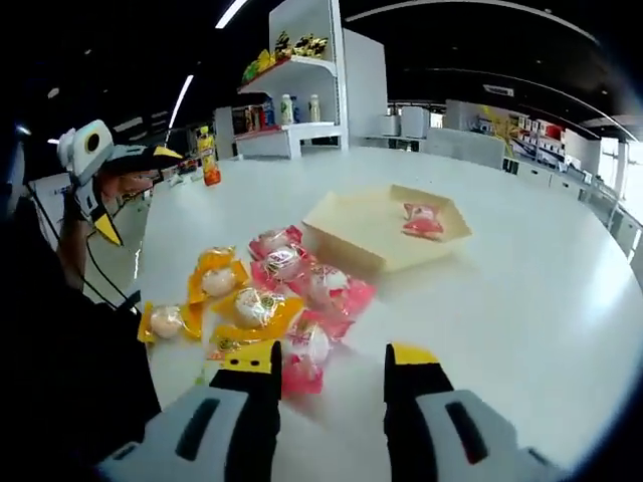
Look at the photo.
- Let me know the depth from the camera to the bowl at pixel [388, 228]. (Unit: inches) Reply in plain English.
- From where the picture was taken, the bowl at pixel [388, 228] is about 10.7 in away.
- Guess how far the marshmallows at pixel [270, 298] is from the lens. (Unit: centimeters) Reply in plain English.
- Looking through the camera, the marshmallows at pixel [270, 298] is about 16.4 cm away.
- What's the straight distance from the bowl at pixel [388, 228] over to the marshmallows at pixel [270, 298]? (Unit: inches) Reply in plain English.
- Measured in 3D, the distance from the bowl at pixel [388, 228] to the marshmallows at pixel [270, 298] is 7.0 in.
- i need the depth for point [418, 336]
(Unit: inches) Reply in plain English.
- The camera is separated from point [418, 336] by 5.4 in.
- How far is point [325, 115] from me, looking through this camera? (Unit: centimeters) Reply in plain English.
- Looking through the camera, point [325, 115] is about 104.8 cm away.
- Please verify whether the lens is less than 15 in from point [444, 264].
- Yes.
